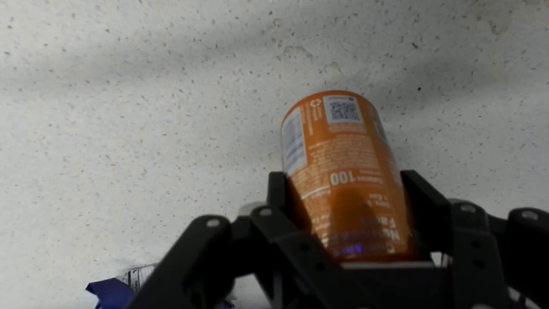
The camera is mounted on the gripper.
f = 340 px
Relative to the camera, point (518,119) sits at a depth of 10.9 inches.
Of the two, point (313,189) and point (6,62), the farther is point (6,62).
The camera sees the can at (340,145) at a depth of 5.5 inches.
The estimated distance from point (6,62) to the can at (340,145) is 9.5 inches.
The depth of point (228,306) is 16.4 inches.
